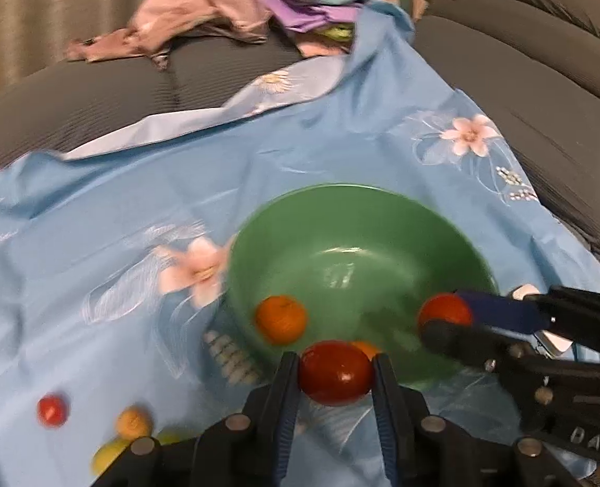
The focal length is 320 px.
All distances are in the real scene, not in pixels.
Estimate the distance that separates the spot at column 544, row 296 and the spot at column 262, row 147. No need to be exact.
I get 394 mm.

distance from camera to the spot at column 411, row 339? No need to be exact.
About 262 mm from the camera.

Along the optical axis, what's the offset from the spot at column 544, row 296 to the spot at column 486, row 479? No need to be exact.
Around -81 mm, I think.

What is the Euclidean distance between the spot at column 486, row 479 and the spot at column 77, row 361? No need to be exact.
Straight line: 299 mm.

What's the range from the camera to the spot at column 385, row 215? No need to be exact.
The spot at column 385, row 215 sits about 308 mm away.

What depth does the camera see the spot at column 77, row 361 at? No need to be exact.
It's about 219 mm away.

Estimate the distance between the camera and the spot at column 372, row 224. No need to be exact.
Somewhere near 315 mm.

